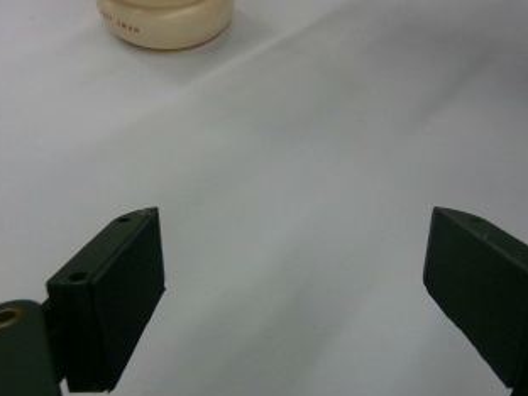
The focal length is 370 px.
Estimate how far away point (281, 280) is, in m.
0.184
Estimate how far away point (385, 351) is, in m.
0.164
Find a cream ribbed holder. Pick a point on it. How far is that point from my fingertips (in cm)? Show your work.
Where the fingertips would meet: at (297, 227), depth: about 11.4 cm
Cream ribbed holder: at (159, 24), depth: about 26.8 cm
Forward = object depth - fingertip depth = 26.8 - 11.4 = 15.4 cm
Right of the fingertips: about -8.7 cm
Down from the fingertips: about -13.9 cm
Total distance = sqrt(forward^2 + right^2 + down^2) = sqrt(15.4^2 + (-8.7)^2 + (-13.9)^2) = 22.5 cm
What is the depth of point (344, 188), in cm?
21.9
